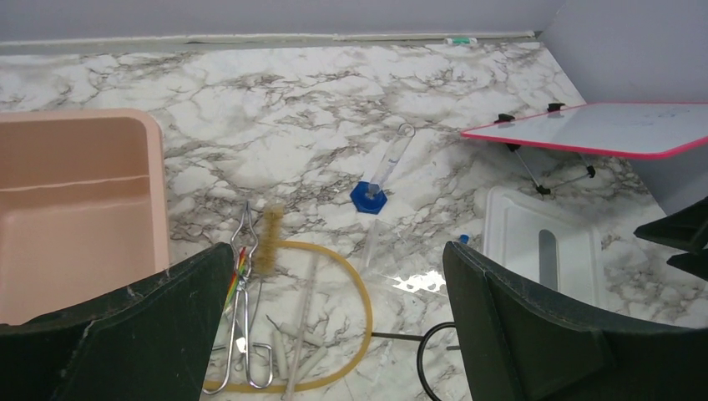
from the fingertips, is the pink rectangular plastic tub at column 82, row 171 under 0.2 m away nope
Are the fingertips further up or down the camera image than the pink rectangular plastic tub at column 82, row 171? down
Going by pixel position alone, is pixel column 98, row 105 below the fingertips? nope
